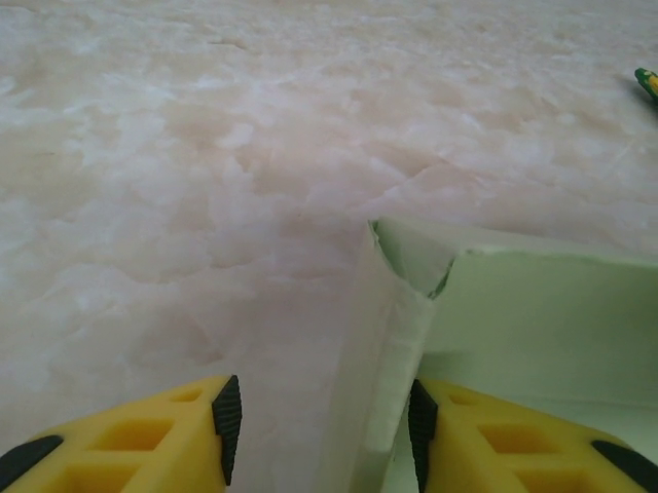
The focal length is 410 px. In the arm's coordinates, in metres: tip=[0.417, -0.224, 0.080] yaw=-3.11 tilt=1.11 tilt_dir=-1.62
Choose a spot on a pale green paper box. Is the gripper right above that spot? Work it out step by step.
Pale green paper box: pixel (542, 324)
Spot straight below the gripper: (296, 454)
Error right in the image ≈ 0.066 m
Error up in the image ≈ 0.026 m
Image right, in the arm's axes = (cos(yaw), sin(yaw)) = (cos(-3.11), sin(-3.11)) = (-1.000, -0.032)
Image up, in the arm's axes = (-sin(yaw), cos(yaw)) = (0.032, -1.000)
Move = error right × image right + error up × image up = 0.066 × (-1.000, -0.032) + 0.026 × (0.032, -1.000) = (-0.065, -0.028) m
Target = tip + move = (0.417, -0.224) + (-0.065, -0.028) = (0.352, -0.252) m
Length of the move = √((-0.065)² + (-0.028)²) = 0.071 m
Lined up (within 0.02 m)? 0.071 ≥ 0.02, so no
